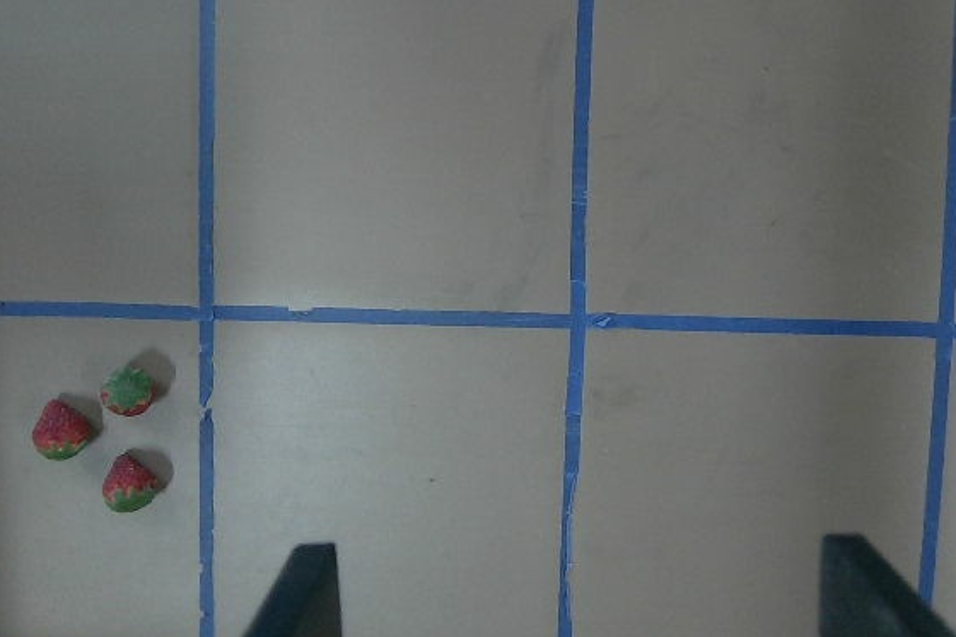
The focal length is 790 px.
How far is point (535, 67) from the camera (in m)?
0.507
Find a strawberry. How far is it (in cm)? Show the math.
Pixel: (62, 432)
Edge pixels: (45, 456), (76, 410)
Apparent size = √((76 - 45)² + (456 - 410)²) = 55 px
True size ≈ 3.4 cm
Distance from the camera = focal length · true size / apparent size = 790 · 3.4 / 55 = 48.8 cm
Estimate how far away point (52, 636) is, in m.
0.543
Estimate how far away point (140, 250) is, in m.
0.522
